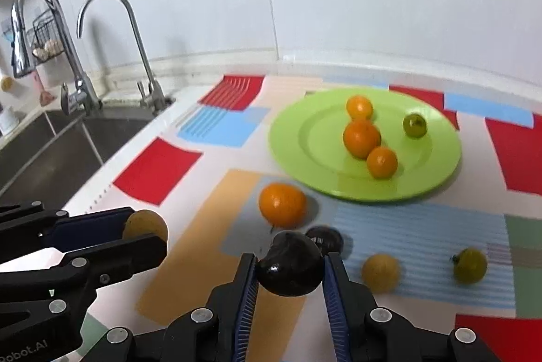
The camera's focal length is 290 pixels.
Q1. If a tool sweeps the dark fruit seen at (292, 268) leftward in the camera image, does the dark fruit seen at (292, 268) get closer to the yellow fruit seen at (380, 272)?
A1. No.

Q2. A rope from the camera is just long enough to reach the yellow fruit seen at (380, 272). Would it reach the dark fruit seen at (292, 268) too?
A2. Yes.

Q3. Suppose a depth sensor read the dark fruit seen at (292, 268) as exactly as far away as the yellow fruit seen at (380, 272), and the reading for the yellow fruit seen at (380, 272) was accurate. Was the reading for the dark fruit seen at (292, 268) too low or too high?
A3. Too high.

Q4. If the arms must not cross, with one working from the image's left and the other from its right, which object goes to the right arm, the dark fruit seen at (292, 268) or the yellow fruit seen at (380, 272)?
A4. The yellow fruit.

